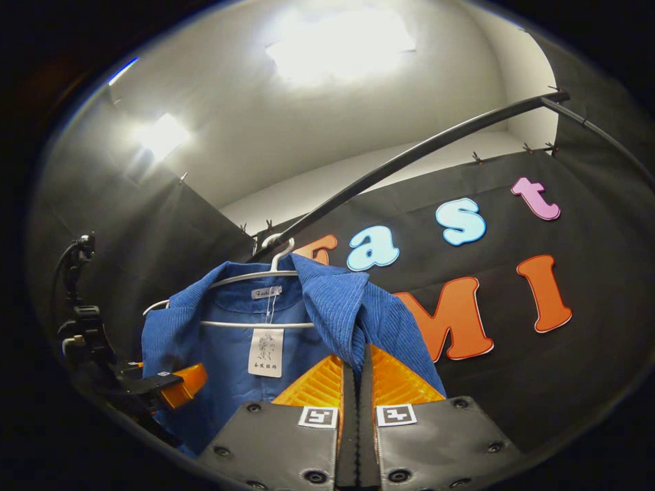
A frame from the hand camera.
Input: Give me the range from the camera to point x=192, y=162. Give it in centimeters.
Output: I'd say 197.8 cm.
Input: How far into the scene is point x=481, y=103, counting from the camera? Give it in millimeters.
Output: 1234 mm, roughly.
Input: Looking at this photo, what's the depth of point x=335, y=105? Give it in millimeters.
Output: Approximately 1543 mm.
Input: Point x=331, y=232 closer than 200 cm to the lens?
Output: Yes
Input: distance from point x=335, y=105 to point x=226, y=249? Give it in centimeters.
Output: About 157.4 cm.
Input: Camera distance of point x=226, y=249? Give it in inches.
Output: Roughly 47.5 in from the viewpoint.
